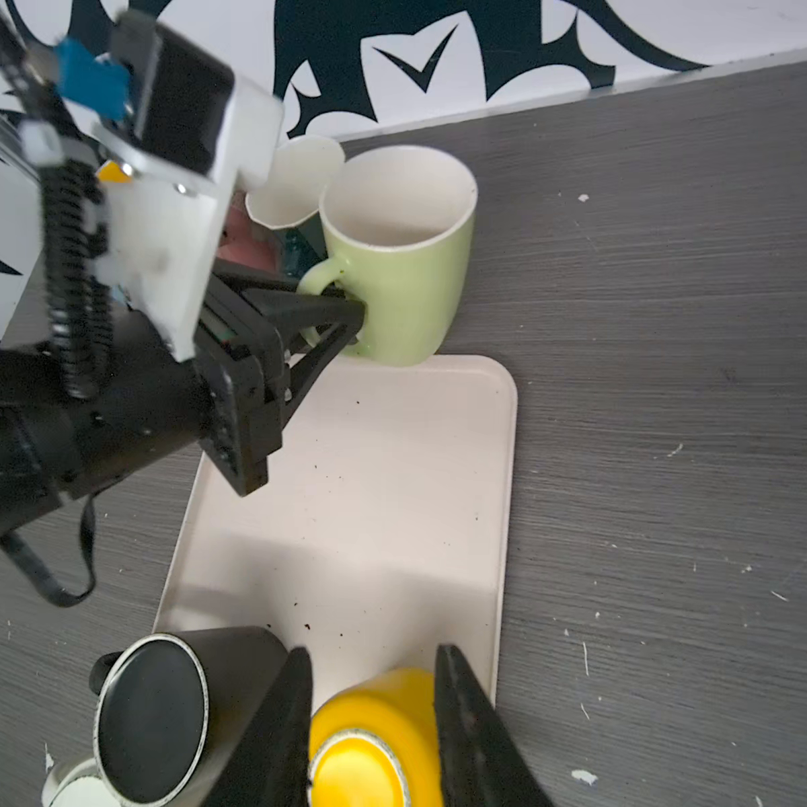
Q1. Range to the yellow mug seen at 380,741, in centimeters?
A1. 20.7 cm

Q2. I need to point straight at the yellow mug seen at 380,741. How much left/right, how much up/down, in centimeters?
A2. 0.5 cm right, 13.4 cm down

